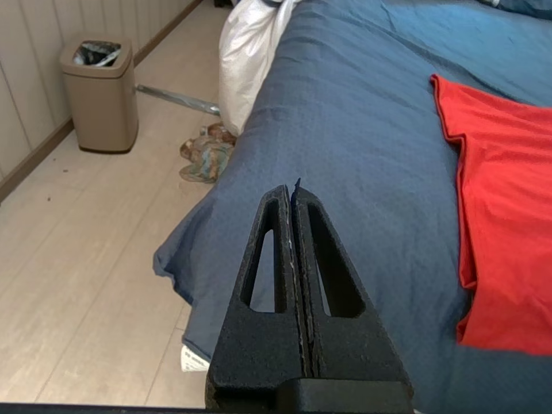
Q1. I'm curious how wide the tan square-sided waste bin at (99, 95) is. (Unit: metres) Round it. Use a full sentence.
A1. To fit around the tan square-sided waste bin at (99, 95), the fingers should spread 0.18 m.

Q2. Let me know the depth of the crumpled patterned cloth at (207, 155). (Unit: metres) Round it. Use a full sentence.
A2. From the lens, the crumpled patterned cloth at (207, 155) is about 1.12 m away.

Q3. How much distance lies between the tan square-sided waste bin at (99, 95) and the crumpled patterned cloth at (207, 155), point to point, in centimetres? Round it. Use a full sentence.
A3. The actual distance between the tan square-sided waste bin at (99, 95) and the crumpled patterned cloth at (207, 155) is close to 33 cm.

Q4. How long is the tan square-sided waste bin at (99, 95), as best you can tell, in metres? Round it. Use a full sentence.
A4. A ruler laid along the tan square-sided waste bin at (99, 95) would read about 0.32 m.

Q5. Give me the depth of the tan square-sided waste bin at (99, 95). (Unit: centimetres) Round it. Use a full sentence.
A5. In camera coordinates, the tan square-sided waste bin at (99, 95) has a depth of 99 cm.

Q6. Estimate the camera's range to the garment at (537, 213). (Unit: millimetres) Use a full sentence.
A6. The camera is separated from the garment at (537, 213) by 371 mm.

